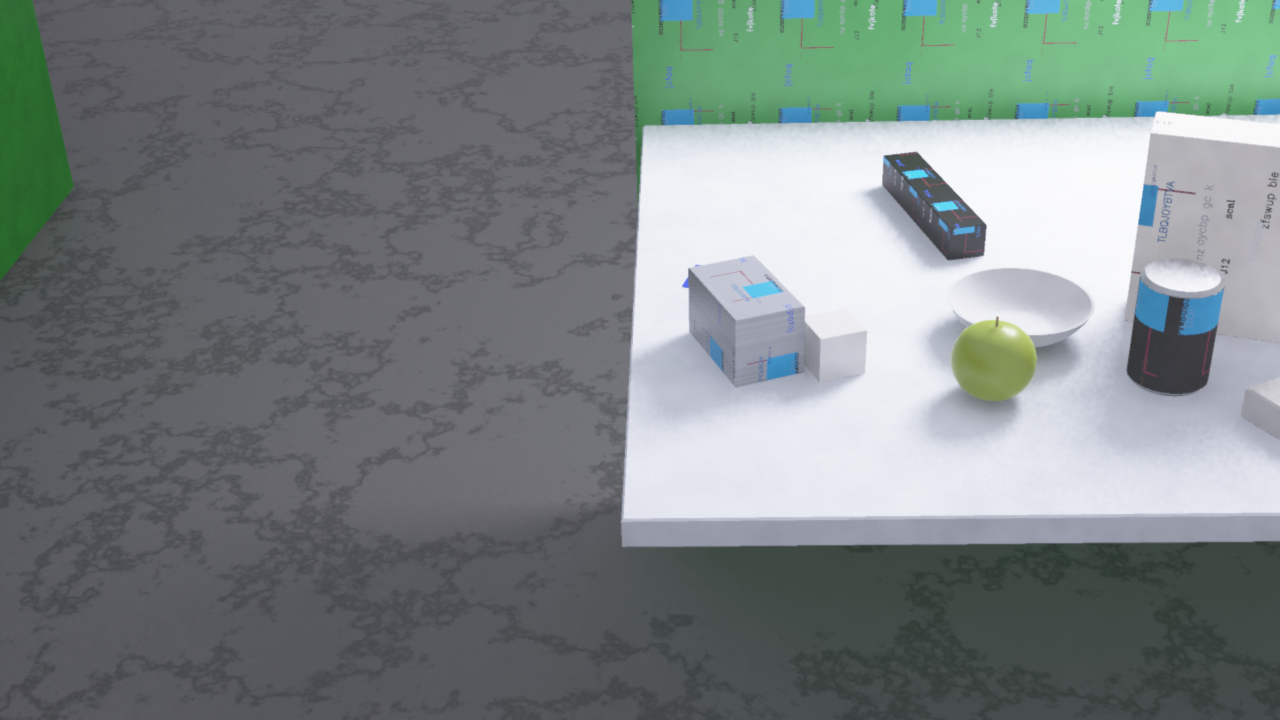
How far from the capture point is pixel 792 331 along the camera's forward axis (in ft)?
5.021

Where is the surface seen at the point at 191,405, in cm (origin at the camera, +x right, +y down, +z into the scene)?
(-74.9, 7.6, 270.5)

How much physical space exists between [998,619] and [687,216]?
73.3cm

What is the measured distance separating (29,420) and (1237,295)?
76.47 inches

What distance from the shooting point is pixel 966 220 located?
5.743ft

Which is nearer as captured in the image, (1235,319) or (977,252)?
(1235,319)

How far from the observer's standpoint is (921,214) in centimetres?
181.2

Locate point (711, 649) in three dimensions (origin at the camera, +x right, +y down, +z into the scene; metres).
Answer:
(0.094, 0.382, 2.135)

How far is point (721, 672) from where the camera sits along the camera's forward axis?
2.096 m

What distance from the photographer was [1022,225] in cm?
182.4

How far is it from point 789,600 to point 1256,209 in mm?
918

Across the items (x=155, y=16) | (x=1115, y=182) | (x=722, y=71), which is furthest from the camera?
(x=155, y=16)

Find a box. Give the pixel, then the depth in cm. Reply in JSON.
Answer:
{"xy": [746, 320], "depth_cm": 150.6}

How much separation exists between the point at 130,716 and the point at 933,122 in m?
1.276

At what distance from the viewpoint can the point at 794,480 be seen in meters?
1.403

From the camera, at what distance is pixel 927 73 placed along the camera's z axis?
6.779 ft

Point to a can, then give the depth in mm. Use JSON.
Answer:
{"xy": [1175, 326], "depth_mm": 1464}

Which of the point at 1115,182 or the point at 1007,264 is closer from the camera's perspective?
the point at 1007,264

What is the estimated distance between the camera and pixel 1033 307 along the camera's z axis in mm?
1645
